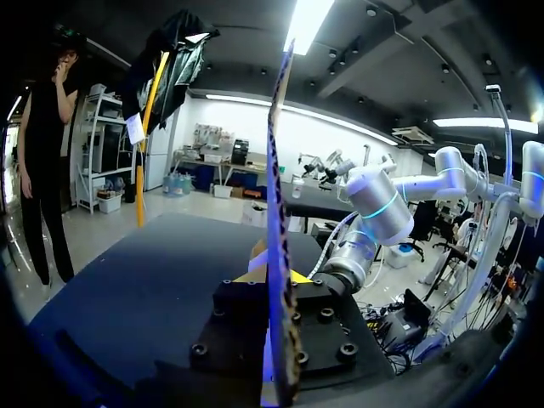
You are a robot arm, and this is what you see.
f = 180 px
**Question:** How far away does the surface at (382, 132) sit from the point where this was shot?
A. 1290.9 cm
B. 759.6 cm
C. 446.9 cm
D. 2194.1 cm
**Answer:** C

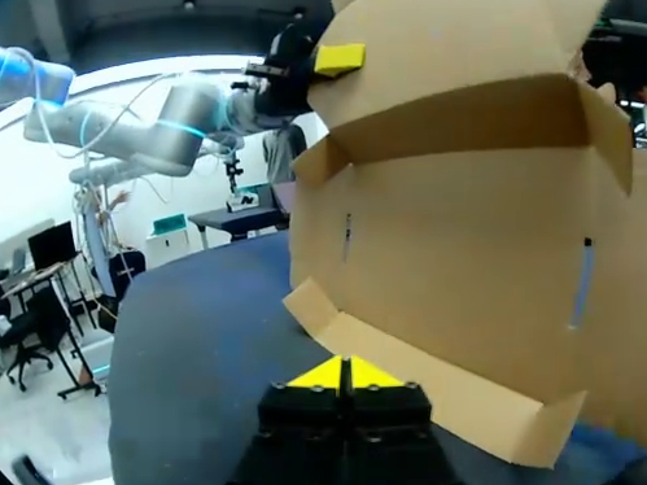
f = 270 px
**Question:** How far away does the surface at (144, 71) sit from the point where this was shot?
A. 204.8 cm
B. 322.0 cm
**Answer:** A

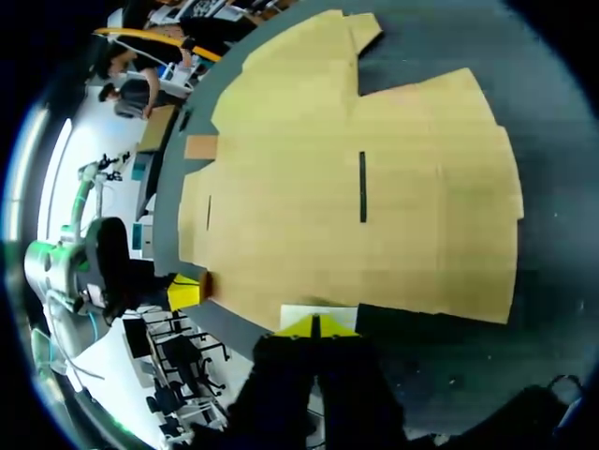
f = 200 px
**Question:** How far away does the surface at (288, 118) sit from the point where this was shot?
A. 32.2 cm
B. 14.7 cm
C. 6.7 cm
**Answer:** B

